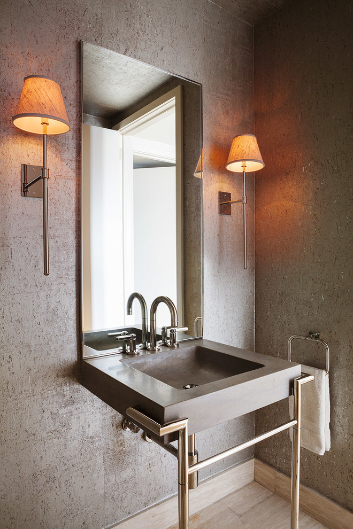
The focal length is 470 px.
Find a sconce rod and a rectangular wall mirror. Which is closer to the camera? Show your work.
Sconce rod: at (45, 202), depth ~ 147.7 cm
Rectangular wall mirror: at (139, 196), depth ~ 178.6 cm
Compare the depths: 147.7 < 178.6
Answer: sconce rod
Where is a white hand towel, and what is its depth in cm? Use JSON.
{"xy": [315, 411], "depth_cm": 181.6}
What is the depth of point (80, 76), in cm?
162.5
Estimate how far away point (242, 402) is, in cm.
145.0
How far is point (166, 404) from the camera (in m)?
1.28
